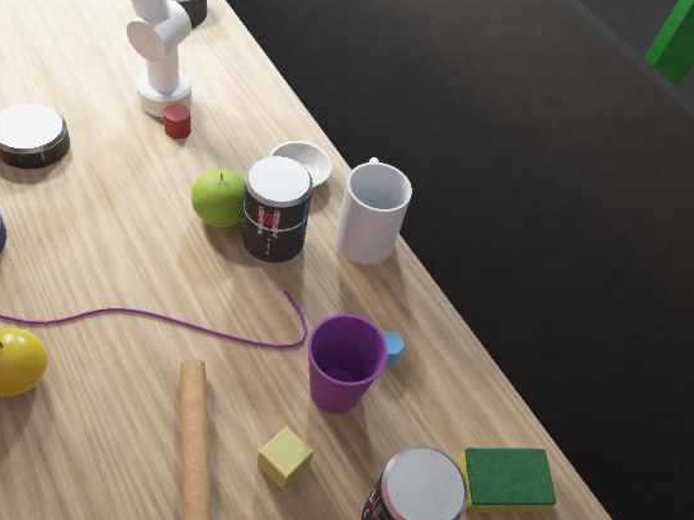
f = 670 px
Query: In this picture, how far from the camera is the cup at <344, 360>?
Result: Approximately 717 mm.
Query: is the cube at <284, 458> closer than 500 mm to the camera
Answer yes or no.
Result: no
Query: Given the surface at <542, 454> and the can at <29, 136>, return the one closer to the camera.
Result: That's the surface at <542, 454>.
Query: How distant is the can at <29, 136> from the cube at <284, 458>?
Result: Straight line: 497 mm.
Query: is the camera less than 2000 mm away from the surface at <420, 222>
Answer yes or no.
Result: yes
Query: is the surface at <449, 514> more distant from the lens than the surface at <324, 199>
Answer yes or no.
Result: no
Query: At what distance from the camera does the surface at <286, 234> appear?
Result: Roughly 757 mm from the viewpoint.
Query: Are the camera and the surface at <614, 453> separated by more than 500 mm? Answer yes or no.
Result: yes
